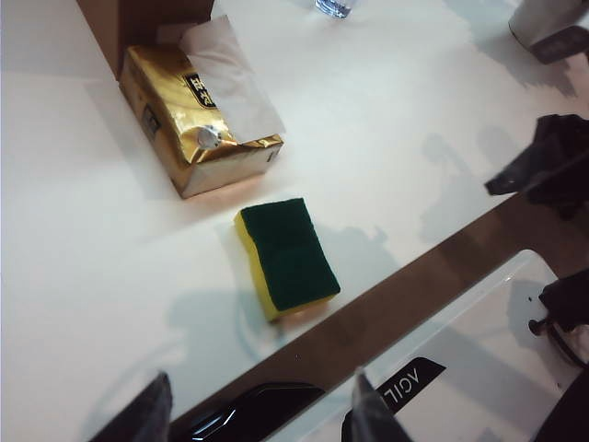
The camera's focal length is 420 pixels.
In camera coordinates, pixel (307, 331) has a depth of 39.2 cm.
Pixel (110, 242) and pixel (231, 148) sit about 13.0 cm from each other.
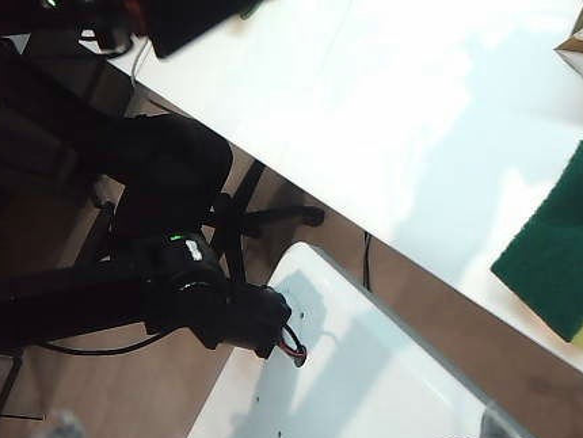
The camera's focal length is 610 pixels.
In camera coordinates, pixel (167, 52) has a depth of 38.2 cm.
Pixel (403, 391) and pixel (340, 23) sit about 41.8 cm from each other.
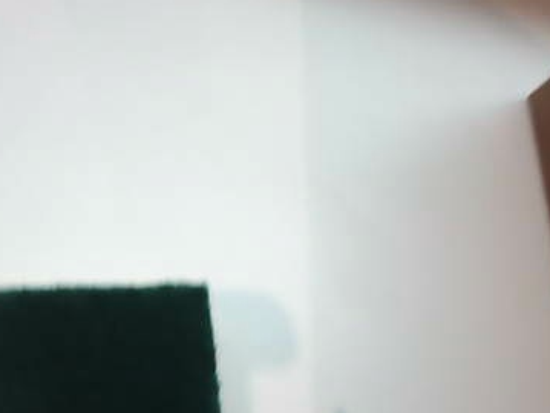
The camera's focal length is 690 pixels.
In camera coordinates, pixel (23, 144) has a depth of 24.0 cm.
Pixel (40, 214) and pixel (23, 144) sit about 2.6 cm from each other.
